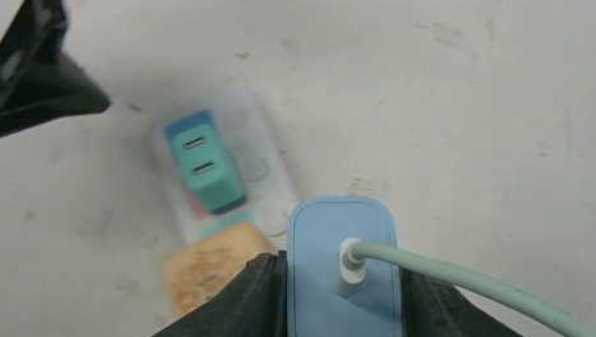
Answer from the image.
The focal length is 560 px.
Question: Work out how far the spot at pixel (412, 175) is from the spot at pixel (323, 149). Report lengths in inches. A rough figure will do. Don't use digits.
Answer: three inches

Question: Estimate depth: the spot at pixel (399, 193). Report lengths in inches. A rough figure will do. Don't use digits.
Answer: fifteen inches

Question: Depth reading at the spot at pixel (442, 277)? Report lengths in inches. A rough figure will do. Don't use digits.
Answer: four inches

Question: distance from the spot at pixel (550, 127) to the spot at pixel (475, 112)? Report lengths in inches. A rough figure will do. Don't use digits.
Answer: two inches

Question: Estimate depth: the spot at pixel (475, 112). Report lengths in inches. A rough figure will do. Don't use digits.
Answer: sixteen inches

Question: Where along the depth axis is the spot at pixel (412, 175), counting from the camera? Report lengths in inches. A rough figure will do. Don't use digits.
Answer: fifteen inches

